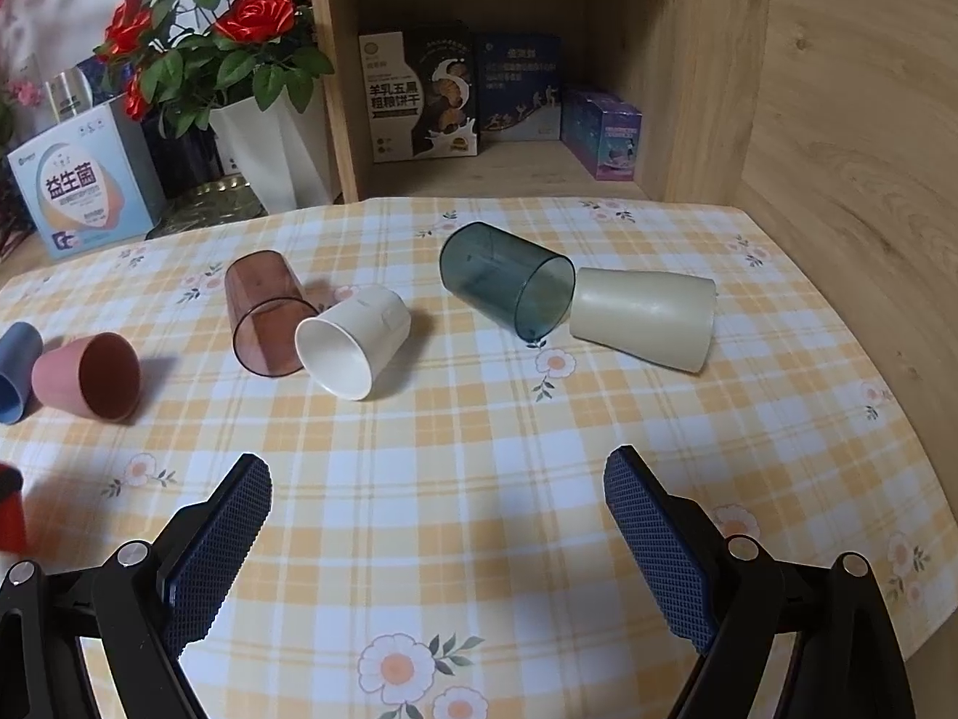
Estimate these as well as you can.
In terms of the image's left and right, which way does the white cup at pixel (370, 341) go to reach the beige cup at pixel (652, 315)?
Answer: right
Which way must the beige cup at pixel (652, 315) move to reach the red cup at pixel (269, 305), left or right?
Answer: left
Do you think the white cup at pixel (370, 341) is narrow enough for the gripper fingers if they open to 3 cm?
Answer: no
